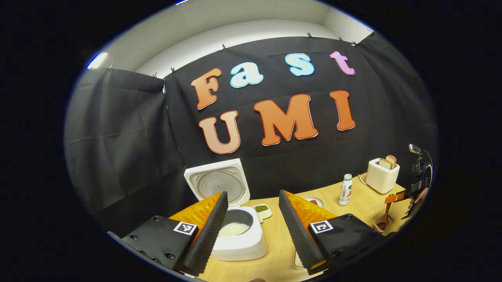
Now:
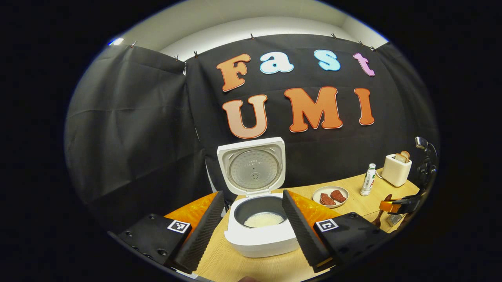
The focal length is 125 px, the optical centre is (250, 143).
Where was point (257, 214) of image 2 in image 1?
[229, 224]
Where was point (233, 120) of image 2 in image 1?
[210, 137]
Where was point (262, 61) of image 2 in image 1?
[232, 74]
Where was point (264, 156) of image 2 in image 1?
[226, 176]
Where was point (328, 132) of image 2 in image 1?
[303, 142]
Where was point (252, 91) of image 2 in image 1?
[224, 107]
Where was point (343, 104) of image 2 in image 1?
[318, 111]
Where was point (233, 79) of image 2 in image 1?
[206, 96]
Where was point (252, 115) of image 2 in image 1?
[226, 132]
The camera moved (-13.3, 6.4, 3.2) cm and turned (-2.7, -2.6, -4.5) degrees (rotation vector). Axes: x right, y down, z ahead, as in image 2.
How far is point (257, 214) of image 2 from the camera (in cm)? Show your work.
In image 1: (229, 224)
Lens distortion: too large to triangulate
Estimated depth ≈ 49.4 cm
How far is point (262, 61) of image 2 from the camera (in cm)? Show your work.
In image 1: (232, 74)
Lens distortion: too large to triangulate
Estimated depth ≈ 70.3 cm
